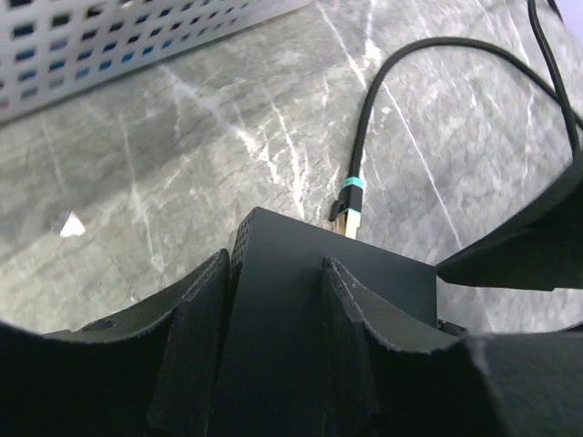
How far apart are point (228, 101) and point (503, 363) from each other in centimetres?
18.8

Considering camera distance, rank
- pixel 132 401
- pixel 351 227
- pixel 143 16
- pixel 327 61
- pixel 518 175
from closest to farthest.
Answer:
pixel 132 401
pixel 143 16
pixel 351 227
pixel 327 61
pixel 518 175

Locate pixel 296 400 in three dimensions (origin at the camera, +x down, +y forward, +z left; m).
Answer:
(0.068, 0.134, -0.002)

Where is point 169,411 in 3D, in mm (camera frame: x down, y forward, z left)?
(44, 80, 27)

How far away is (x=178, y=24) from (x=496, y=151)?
256mm

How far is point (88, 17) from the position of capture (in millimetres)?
110

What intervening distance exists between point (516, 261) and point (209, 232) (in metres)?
0.15

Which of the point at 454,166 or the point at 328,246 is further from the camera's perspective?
the point at 454,166

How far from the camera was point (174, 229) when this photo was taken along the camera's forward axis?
0.520 ft

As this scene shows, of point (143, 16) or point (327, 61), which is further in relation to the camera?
point (327, 61)

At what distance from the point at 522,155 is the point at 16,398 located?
35.6 centimetres

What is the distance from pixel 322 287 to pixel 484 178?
0.611 ft

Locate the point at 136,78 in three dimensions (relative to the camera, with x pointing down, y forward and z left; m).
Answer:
(-0.071, 0.176, 0.077)

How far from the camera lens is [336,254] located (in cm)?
15.9

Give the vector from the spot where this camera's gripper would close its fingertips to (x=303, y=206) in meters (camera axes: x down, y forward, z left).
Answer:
(-0.025, 0.042, -0.013)

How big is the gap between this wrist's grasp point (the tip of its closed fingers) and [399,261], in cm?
6.2

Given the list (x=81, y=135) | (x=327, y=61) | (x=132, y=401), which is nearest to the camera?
(x=132, y=401)

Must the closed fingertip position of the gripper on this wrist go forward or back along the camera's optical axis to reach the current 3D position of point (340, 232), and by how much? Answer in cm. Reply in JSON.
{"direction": "forward", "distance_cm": 4.1}

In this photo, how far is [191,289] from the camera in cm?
10.3

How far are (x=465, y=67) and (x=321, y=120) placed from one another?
0.18 metres

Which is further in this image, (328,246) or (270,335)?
(328,246)

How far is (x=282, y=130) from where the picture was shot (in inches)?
8.00

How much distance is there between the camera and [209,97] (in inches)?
7.48

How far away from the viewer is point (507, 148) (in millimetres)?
295

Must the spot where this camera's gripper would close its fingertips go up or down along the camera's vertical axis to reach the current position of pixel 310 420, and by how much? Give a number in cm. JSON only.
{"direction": "down", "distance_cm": 5.8}

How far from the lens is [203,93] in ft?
0.62

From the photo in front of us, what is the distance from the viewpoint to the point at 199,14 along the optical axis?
15.4cm
